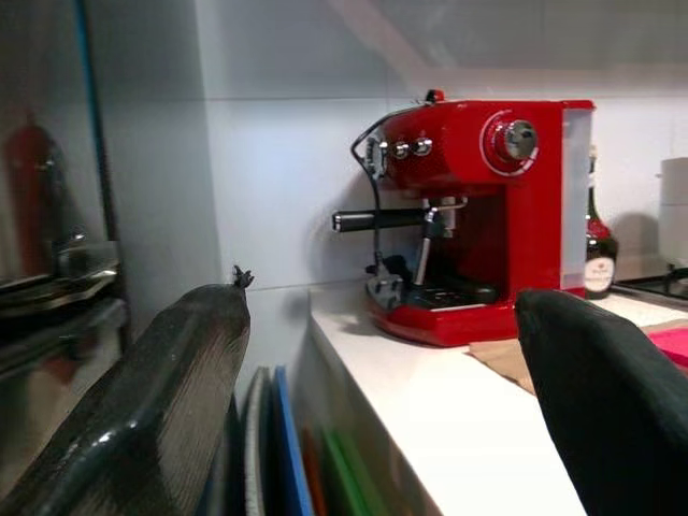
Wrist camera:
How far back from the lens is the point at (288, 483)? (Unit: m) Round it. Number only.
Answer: 0.42
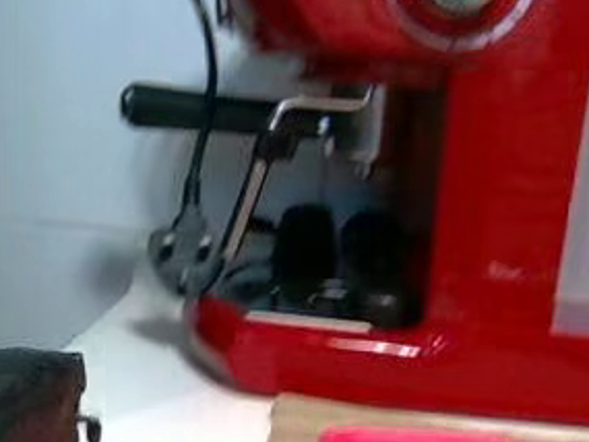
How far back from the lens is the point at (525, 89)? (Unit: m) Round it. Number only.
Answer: 0.43
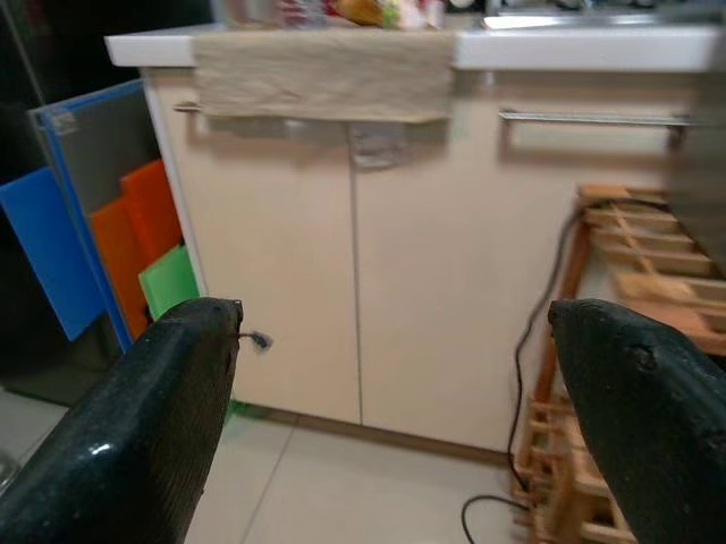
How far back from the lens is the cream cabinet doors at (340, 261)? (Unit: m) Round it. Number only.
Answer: 0.74
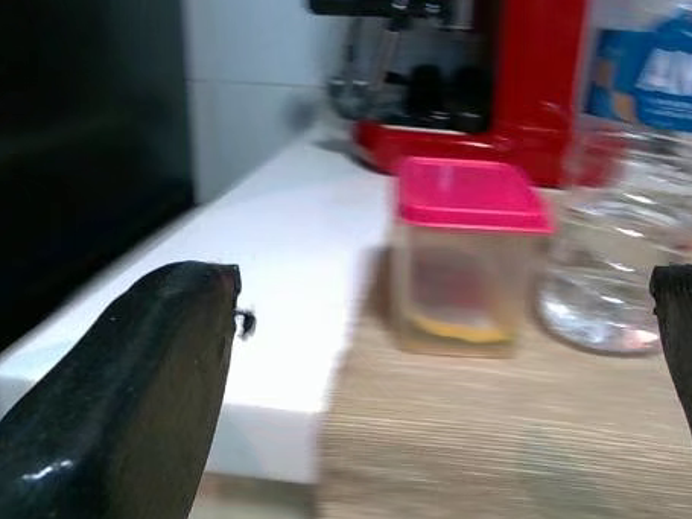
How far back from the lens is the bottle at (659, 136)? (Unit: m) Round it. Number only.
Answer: 0.22
